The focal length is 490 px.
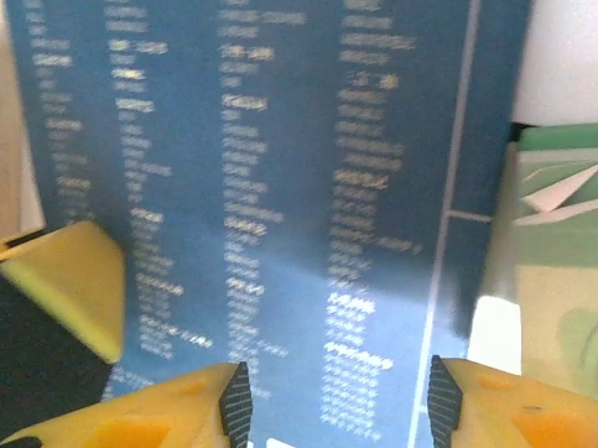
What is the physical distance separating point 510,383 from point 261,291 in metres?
0.07

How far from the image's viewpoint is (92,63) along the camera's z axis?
125 millimetres

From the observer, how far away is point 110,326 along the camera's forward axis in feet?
0.41

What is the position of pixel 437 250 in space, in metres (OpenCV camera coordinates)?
(0.029, 0.005, 0.100)

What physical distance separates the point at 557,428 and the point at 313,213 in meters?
0.06

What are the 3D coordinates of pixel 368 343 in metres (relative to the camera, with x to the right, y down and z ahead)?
(0.017, 0.028, 0.116)

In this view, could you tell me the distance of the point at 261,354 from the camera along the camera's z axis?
0.13m

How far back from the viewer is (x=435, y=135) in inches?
3.62

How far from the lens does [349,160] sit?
0.334ft

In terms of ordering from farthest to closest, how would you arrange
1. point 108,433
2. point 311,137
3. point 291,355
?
1. point 291,355
2. point 311,137
3. point 108,433

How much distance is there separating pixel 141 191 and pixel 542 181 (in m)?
0.10

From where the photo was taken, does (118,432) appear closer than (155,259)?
Yes

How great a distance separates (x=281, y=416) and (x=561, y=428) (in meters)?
0.09

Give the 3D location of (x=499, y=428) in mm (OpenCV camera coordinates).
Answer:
(26, 27, 63)

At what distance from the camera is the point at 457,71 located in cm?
8.6

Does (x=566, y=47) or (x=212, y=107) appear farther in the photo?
(x=212, y=107)

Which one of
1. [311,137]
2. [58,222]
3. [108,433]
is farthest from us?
[58,222]

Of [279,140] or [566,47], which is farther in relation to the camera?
[279,140]

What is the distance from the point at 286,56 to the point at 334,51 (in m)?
0.01

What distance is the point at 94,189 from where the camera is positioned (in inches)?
5.51

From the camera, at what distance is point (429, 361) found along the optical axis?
4.38 inches

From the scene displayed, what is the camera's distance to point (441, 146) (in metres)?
0.09
